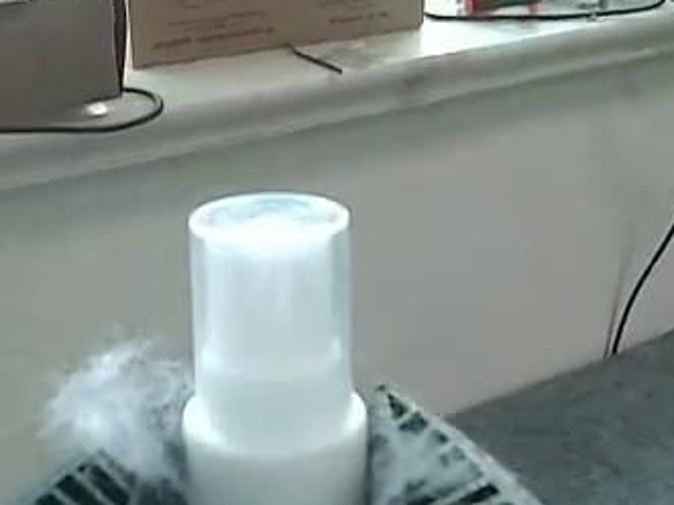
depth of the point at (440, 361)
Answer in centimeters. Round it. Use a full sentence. The camera is separated from the point at (440, 361) by 60 cm.
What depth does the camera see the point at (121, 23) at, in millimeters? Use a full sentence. The distance from the camera to the point at (121, 23) is 356 mm.
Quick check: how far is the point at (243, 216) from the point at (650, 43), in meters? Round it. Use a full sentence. The direct distance between the point at (243, 216) and the point at (650, 43) works out to 0.50 m.
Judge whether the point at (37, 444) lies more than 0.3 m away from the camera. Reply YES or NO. YES.
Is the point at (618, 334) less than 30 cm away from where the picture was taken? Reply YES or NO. NO.
